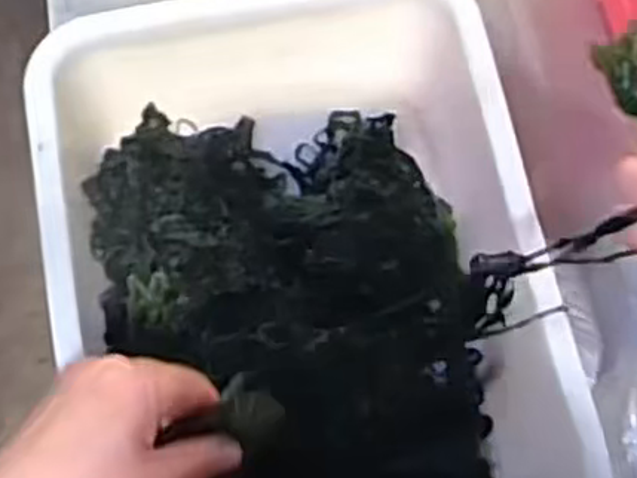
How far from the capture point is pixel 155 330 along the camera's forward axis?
507mm

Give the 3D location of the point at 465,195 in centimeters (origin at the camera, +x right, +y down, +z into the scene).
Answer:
(8.9, -2.7, 60.1)

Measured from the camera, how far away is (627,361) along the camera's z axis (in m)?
0.60

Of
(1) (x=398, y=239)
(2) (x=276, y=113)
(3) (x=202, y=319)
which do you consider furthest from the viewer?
(2) (x=276, y=113)

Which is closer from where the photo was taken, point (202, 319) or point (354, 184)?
point (202, 319)

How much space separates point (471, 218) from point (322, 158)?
0.11 metres

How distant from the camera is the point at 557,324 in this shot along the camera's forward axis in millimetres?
505

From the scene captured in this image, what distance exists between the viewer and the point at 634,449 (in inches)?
20.82

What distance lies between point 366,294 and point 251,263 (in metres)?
0.07

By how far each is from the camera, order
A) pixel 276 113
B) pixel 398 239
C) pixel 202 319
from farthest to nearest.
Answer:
pixel 276 113 → pixel 398 239 → pixel 202 319

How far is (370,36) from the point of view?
61.2 cm

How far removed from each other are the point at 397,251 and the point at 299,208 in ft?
0.22

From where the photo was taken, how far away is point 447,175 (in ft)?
2.04

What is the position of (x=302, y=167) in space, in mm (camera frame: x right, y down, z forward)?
(-11, -47, 639)

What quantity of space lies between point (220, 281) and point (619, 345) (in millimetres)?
258

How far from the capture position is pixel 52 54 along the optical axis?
0.54 metres

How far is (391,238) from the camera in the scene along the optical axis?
570 millimetres

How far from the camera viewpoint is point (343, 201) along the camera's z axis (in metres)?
0.58

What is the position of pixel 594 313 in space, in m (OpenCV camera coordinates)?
(0.175, 0.048, 0.628)

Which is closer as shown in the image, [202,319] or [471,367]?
[202,319]

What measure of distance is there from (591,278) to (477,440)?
0.14m

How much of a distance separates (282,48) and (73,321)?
0.759 ft
